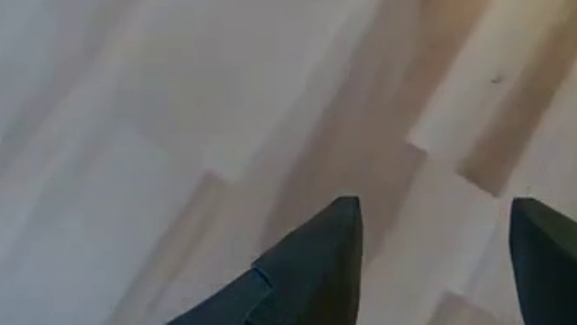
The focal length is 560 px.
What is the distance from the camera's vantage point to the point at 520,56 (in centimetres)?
21.0

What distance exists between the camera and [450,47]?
0.209m

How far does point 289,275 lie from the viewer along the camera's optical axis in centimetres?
7.4

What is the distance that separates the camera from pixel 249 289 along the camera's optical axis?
2.79 inches

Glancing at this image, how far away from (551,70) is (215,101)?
13.2 cm

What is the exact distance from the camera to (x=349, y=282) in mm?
88

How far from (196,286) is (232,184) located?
3.7 cm

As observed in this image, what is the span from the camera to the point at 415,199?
0.210 meters

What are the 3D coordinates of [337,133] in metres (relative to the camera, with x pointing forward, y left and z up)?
(0.208, -0.019, 0.011)

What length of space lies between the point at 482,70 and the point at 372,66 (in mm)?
45

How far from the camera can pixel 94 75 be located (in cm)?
20.4

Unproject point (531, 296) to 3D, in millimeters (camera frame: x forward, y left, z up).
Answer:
(88, -40, -22)

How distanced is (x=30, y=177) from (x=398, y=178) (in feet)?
0.413

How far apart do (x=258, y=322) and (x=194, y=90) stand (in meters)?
0.152

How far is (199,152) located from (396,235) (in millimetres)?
78

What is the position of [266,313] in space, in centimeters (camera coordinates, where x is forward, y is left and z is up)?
(6.5, 0.2, -1.7)

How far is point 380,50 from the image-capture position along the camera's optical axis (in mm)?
208

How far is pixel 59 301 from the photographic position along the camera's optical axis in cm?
20.6
